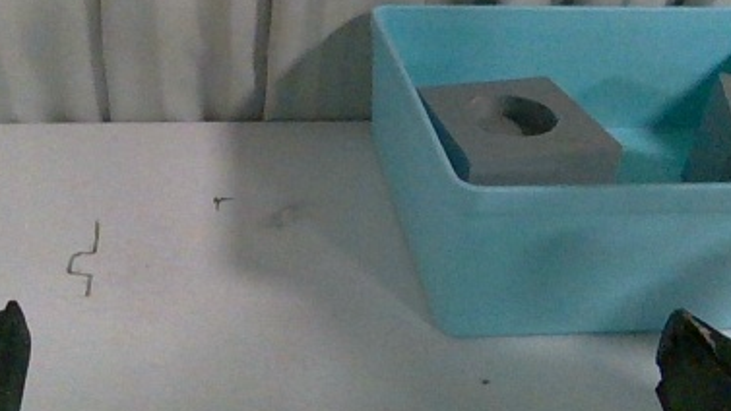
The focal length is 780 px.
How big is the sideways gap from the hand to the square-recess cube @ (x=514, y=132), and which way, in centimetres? right: 14.4 centimetres
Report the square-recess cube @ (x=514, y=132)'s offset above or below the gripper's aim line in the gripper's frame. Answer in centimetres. down: 14.8 centimetres
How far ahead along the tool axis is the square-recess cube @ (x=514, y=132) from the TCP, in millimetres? approximately 325 millimetres
